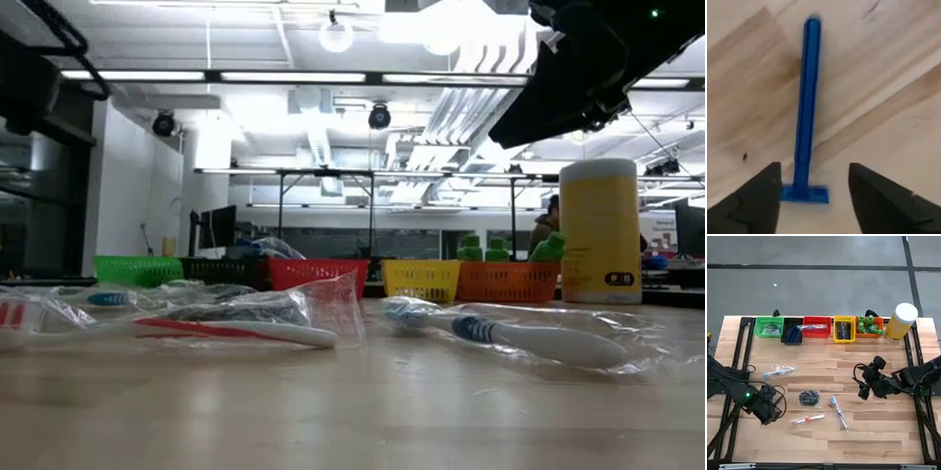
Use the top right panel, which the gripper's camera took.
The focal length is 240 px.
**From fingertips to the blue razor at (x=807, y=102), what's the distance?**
Approx. 1.9in

